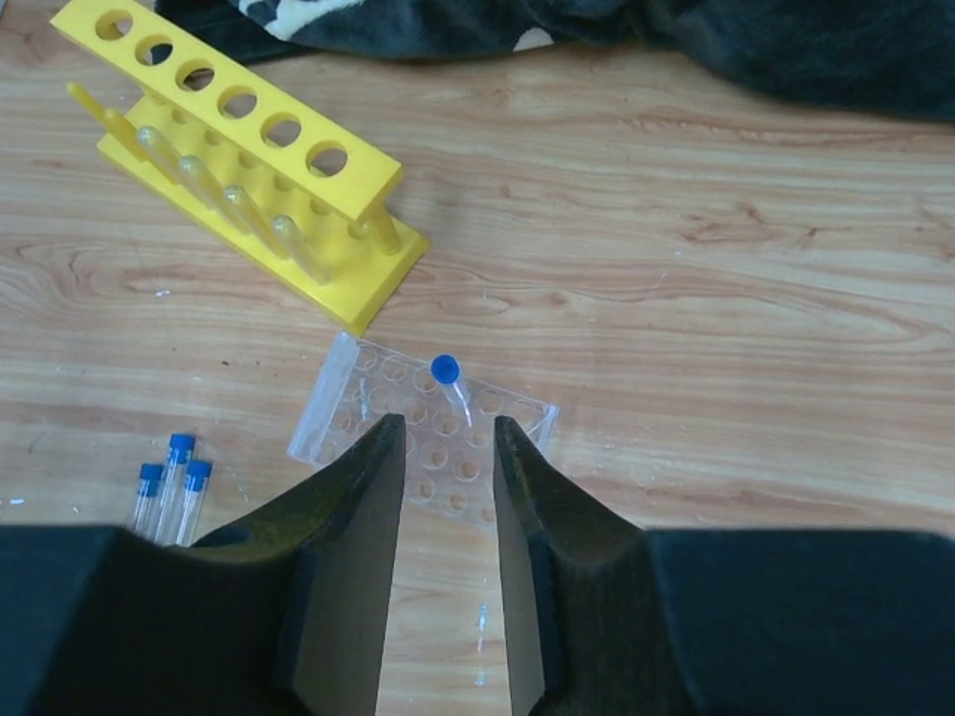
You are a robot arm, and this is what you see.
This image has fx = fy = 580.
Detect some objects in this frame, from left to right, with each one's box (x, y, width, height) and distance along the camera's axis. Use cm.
yellow test tube rack: [52, 0, 376, 336], 38.1 cm
blue-capped test tube: [128, 464, 36, 73], 34.3 cm
blue-capped test tube: [151, 434, 44, 110], 34.5 cm
dark fleece blanket: [157, 0, 798, 121], 33.1 cm
blue-capped test tube: [173, 461, 39, 85], 34.1 cm
blue-capped test tube: [431, 354, 41, 71], 26.9 cm

